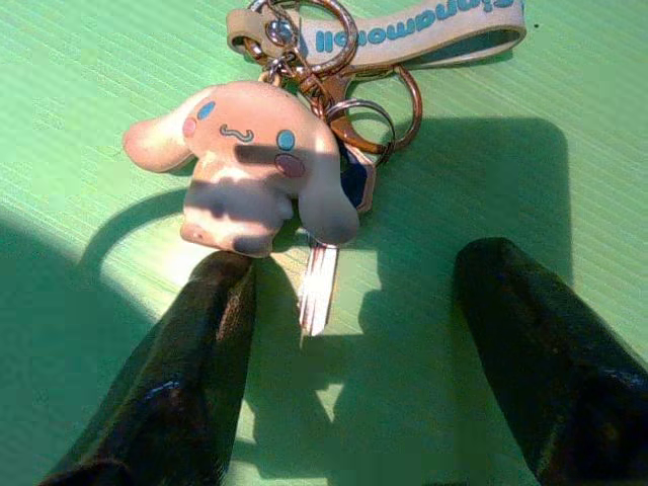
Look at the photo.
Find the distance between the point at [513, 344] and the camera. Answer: 7.3 centimetres
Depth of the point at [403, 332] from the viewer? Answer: 10.5 centimetres
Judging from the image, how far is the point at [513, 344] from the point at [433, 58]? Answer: 7.4 centimetres
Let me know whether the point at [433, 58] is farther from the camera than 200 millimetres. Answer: No
